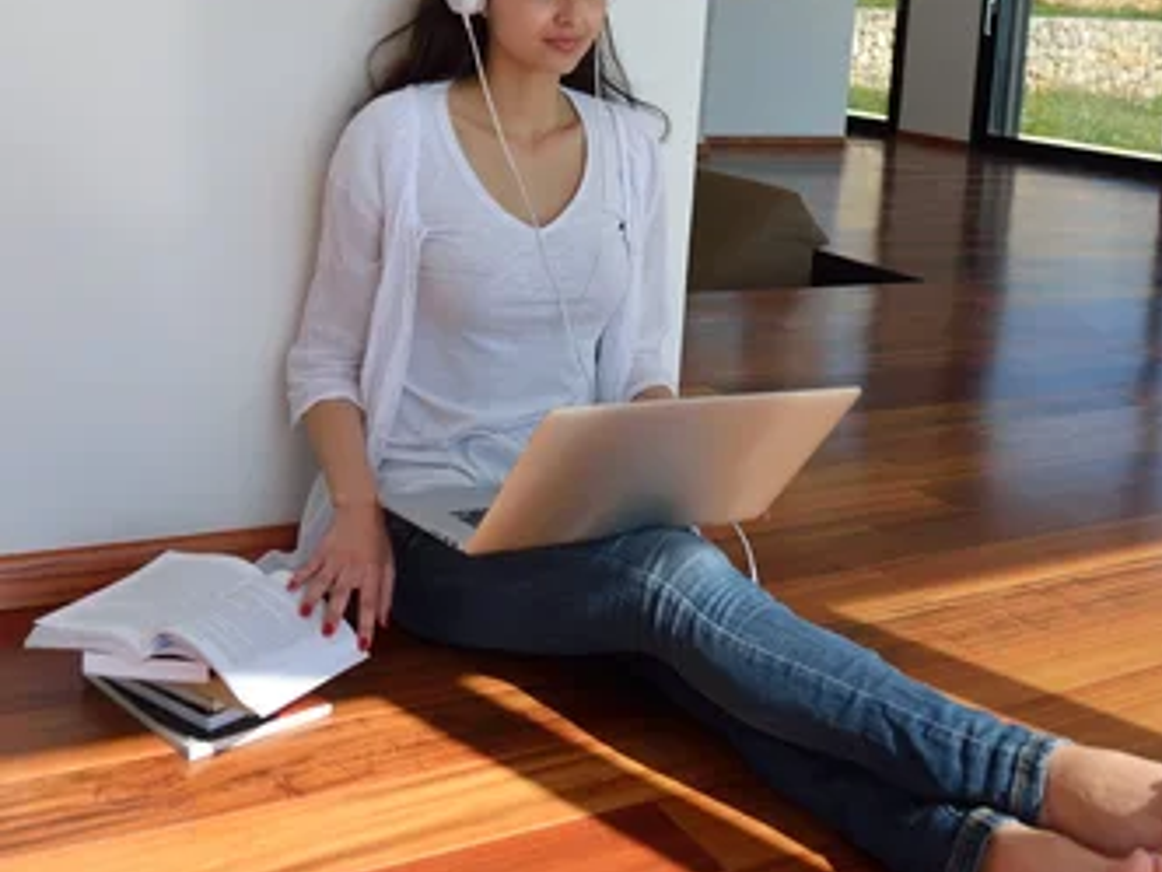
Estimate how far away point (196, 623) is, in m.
1.816
